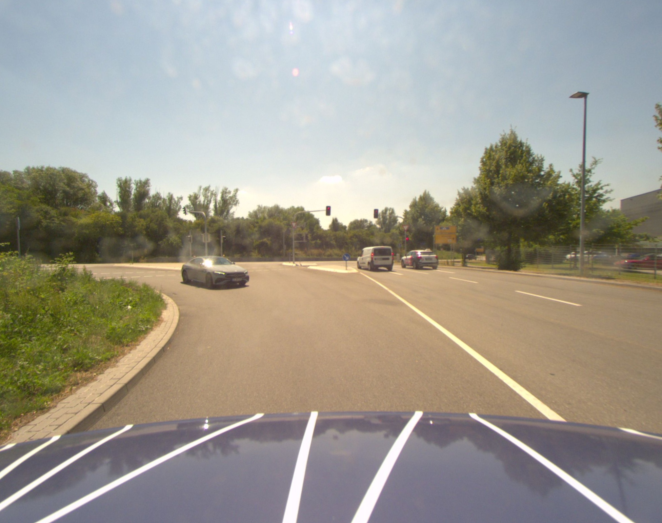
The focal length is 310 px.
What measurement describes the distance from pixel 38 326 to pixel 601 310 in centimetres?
1196

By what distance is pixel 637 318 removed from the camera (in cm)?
696

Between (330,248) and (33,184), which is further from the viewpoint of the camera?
(330,248)

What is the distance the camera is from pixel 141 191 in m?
51.9

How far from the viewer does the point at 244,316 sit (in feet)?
27.8

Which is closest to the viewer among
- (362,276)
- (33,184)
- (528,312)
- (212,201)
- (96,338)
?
(96,338)

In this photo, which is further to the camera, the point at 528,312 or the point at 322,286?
the point at 322,286

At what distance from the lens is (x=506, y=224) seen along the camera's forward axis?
2281cm

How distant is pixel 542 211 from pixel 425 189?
31.8m

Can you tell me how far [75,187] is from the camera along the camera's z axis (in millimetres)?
46920

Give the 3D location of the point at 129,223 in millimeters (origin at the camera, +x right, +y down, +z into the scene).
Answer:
(-30583, -5675, 44989)

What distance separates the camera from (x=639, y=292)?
407 inches

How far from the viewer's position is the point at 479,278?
52.7 feet

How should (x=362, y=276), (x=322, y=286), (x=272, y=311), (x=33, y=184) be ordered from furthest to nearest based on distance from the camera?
1. (x=33, y=184)
2. (x=362, y=276)
3. (x=322, y=286)
4. (x=272, y=311)

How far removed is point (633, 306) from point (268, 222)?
182ft

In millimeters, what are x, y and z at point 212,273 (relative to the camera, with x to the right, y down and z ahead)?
(-5420, 523, 13707)

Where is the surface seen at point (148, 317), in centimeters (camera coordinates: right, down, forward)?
(-455, 137, 744)

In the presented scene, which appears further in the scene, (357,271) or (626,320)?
(357,271)

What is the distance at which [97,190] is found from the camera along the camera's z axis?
5506 cm

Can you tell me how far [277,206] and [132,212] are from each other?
108ft

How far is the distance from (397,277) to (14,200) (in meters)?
48.0

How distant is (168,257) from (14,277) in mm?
41164

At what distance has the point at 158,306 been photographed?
8.97 meters
